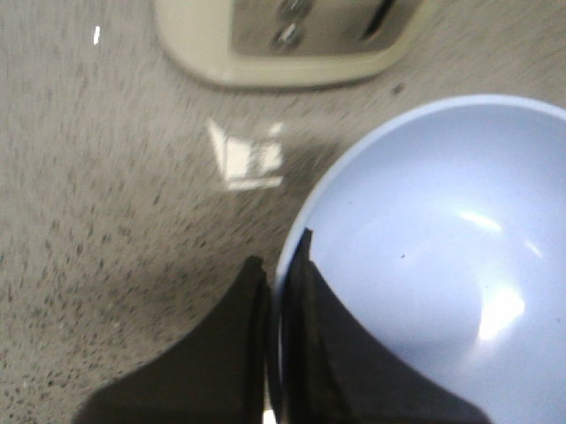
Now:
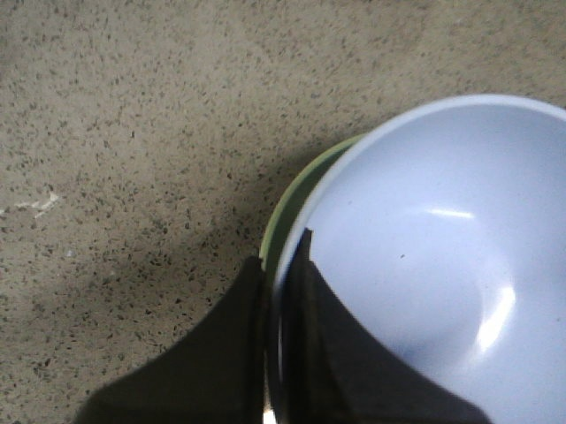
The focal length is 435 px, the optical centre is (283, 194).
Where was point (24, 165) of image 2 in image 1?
hidden
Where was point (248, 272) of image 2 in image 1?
on the gripper
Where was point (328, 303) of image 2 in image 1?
on the gripper
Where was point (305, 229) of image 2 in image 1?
moved
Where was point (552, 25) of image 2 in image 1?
out of view
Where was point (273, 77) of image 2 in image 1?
out of view
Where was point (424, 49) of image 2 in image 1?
out of view
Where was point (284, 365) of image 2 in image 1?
on the gripper
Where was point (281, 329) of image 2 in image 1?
on the gripper
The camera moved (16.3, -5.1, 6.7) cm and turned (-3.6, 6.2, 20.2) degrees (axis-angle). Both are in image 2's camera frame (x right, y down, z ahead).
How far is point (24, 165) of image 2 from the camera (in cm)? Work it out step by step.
In image 1: hidden, so can't triangulate
Depth by eye ~ 20.6 cm
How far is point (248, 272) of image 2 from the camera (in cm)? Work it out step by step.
In image 1: it moves with the camera, so can't triangulate
Depth by eye ~ 10.2 cm
